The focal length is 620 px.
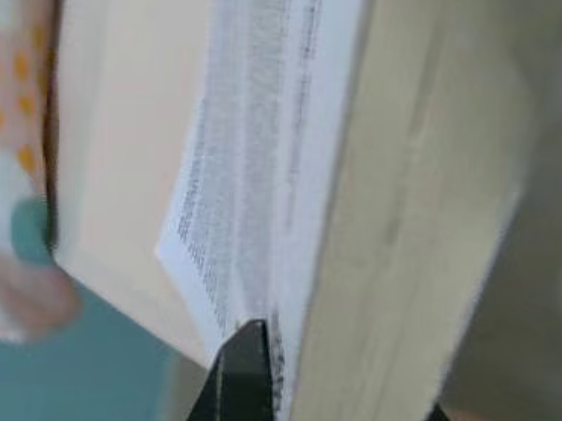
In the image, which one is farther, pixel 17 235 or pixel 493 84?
pixel 17 235

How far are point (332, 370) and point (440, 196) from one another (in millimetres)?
20

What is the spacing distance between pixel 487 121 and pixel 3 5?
39.5 centimetres

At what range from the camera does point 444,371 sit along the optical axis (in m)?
0.061

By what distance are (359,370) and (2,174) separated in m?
0.387

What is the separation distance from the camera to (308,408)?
6.0 centimetres

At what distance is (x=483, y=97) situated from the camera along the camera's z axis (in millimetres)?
56

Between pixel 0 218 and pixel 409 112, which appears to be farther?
pixel 0 218

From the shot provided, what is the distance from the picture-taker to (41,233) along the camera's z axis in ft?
1.372

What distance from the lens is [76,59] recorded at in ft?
1.302

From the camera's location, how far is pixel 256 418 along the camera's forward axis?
7.1cm

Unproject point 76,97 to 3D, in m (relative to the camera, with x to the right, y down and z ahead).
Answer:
(-0.133, -0.073, 0.395)

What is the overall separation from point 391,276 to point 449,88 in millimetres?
18

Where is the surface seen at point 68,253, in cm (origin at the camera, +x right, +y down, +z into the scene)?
(-14.3, 2.9, 40.3)

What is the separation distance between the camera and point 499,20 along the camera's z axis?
0.177 feet

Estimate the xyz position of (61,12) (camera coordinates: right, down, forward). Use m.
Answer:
(-0.150, -0.134, 0.418)

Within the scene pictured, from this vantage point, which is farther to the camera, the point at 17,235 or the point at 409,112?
the point at 17,235

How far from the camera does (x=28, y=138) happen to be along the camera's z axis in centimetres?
40.4

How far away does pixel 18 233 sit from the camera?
0.407 metres

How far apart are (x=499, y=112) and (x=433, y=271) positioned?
1.6 centimetres
